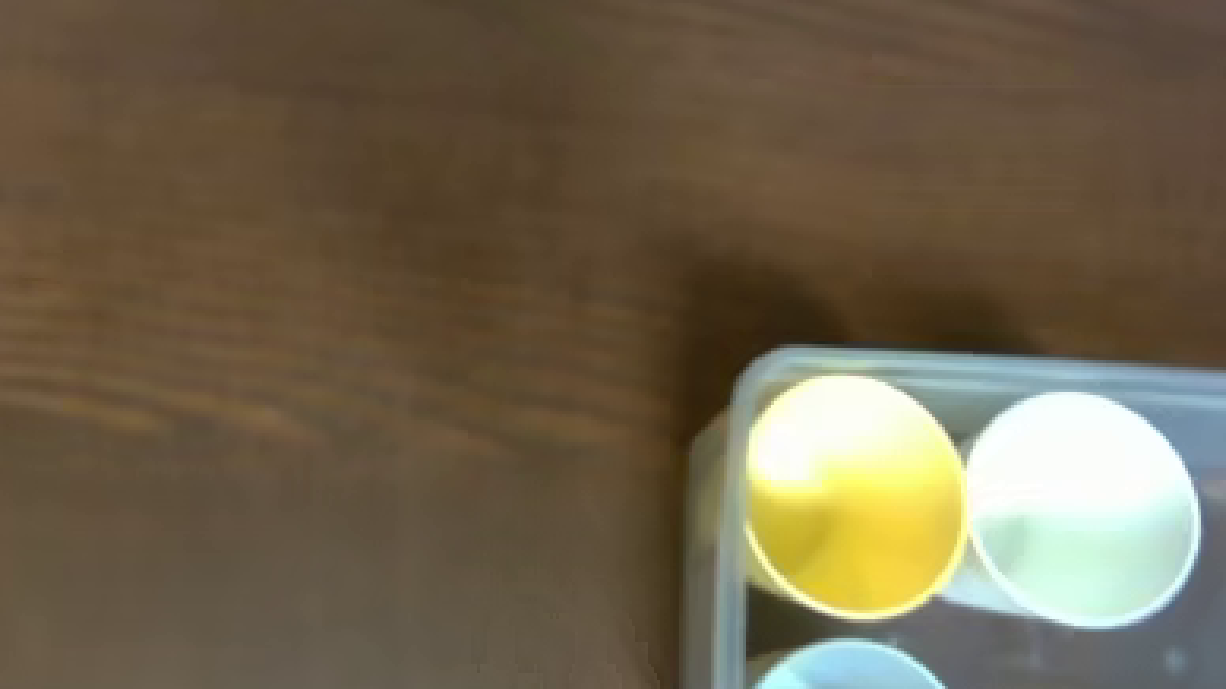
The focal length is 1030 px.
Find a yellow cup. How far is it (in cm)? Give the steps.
Pixel: (857, 472)
Edges: (856, 377), (856, 617)
Apparent span = 617 - 377 = 240 px
Actual span ≈ 7.7 cm
Distance = focal length · actual span / apparent span = 1030 · 7.7 / 240 = 33.0 cm
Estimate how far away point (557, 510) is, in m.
0.408
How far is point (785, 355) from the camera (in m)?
0.325
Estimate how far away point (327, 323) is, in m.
0.408
